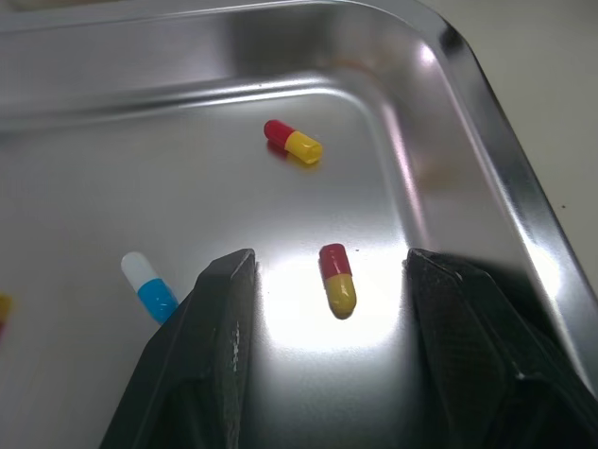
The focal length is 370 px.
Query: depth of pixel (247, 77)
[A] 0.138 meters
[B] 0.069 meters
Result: [A]
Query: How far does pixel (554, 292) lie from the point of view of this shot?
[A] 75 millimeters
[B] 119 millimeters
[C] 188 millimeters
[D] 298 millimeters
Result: [A]
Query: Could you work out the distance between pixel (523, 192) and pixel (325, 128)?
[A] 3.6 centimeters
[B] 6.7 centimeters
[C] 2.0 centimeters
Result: [B]
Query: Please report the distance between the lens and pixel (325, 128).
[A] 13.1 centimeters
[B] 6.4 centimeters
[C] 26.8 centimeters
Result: [A]
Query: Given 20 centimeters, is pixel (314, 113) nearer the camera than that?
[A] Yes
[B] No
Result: [A]
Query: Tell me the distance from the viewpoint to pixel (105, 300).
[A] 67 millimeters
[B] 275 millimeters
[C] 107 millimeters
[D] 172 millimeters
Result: [C]
